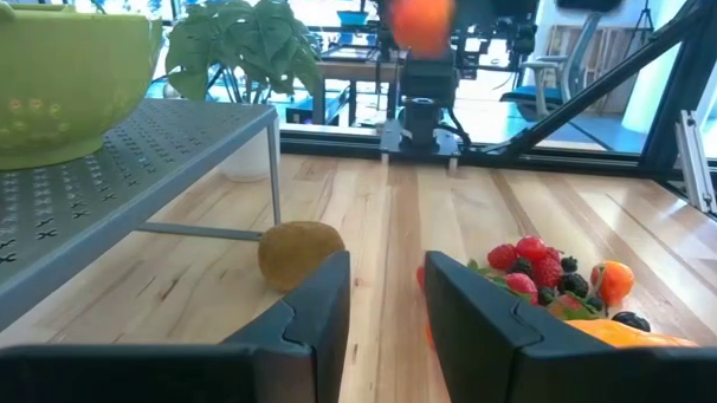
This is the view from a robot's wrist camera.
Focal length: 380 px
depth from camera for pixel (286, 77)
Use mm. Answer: Roughly 433 mm from the viewpoint.
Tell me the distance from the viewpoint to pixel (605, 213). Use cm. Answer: It's 47 cm away.
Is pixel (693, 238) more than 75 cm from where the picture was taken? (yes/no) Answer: No.
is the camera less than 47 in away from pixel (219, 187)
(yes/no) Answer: Yes.
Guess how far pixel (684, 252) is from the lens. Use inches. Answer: Close to 16 in.
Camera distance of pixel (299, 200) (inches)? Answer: The depth is 19 in.
